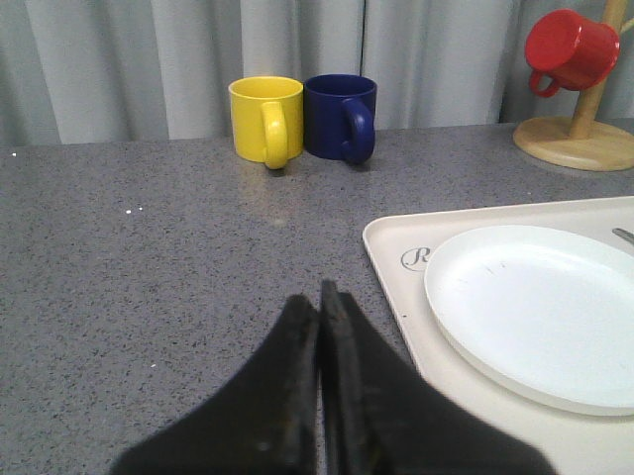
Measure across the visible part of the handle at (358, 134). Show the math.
Physical size ≈ 7.2 cm
Edges: (358, 163), (359, 99)
Size in pixels = √((359 - 358)² + (163 - 99)²) = 64 px
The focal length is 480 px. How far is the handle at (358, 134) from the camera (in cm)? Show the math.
Depth = focal length × physical size / size in pixels = 480 × 7.2 / 64 = 54.0 cm
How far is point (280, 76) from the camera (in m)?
0.629
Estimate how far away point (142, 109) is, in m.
0.649
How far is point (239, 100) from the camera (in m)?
0.552
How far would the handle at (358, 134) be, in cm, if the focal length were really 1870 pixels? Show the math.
Depth = focal length × physical size / size in pixels = 1870 × 7.2 / 64 = 210.4 cm
